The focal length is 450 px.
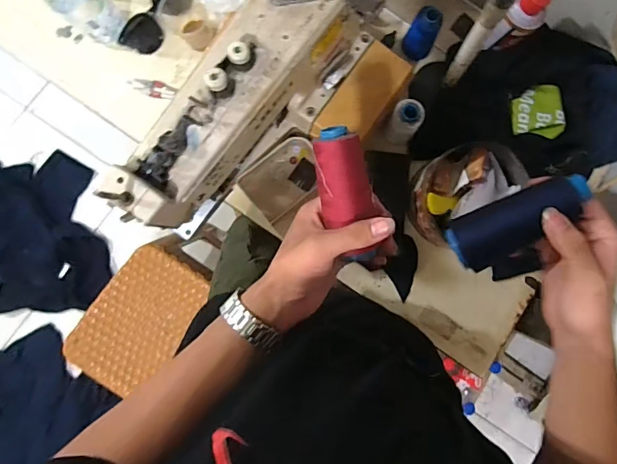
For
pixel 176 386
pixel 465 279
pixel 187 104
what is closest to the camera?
pixel 176 386

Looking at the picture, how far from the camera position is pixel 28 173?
143.9 cm

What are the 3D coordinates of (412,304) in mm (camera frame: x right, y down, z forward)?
(172, 115, 727)

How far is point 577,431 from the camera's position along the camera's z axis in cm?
37.6

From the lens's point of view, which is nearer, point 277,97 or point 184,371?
point 184,371

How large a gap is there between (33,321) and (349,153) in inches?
54.72

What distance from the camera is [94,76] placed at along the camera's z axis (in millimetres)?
787

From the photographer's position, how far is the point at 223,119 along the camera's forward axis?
1.546 ft

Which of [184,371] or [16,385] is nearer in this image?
[184,371]

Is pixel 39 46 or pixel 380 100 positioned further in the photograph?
pixel 39 46

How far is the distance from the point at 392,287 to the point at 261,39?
1.421ft

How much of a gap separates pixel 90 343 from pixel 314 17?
82.8cm

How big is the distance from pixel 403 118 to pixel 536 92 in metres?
0.220

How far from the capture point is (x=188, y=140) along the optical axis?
1.540 feet

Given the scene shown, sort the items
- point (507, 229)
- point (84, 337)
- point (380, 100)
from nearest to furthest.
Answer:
point (507, 229) < point (380, 100) < point (84, 337)

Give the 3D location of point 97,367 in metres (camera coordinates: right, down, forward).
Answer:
(-0.411, 0.264, 1.009)

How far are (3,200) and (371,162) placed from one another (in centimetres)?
115.6

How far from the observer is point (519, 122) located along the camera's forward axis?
2.077 ft

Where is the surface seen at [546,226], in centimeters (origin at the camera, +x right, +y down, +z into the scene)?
(18.9, -0.4, 33.2)

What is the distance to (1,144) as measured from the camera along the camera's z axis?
149.2 centimetres

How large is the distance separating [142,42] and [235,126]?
390 mm

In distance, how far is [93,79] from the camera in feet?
2.585

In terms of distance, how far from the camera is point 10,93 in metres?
1.467
